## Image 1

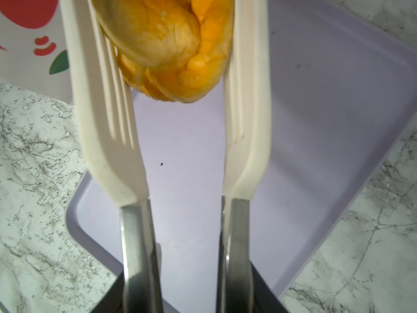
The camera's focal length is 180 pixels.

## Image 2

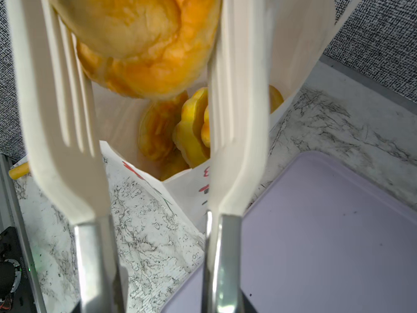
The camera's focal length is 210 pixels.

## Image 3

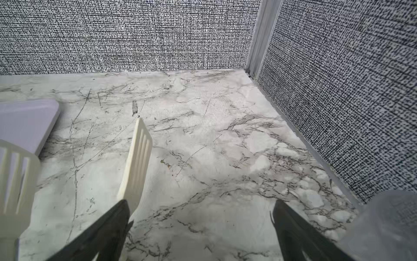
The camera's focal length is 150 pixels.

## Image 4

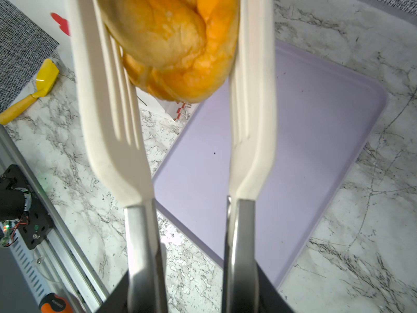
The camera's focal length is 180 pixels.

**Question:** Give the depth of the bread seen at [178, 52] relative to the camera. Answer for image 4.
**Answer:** Depth: 6.8 cm.

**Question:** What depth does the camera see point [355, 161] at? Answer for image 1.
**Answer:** It's roughly 20.8 cm from the lens.

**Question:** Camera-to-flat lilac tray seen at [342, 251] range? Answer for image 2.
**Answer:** 33.9 cm or so.

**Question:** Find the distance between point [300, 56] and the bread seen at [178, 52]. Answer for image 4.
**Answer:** roughly 36.0 cm

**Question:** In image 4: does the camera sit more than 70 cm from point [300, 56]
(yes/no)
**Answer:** No

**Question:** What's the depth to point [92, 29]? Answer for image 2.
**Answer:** Somewhere near 5.8 cm.

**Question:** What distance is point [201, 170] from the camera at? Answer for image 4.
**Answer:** It's about 33.5 cm away.

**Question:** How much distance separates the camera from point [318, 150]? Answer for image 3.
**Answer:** I'd say 30.4 cm.

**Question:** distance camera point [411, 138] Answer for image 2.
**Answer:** Roughly 40.0 cm from the viewpoint.

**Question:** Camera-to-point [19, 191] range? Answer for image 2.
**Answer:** Roughly 43.4 cm from the viewpoint.

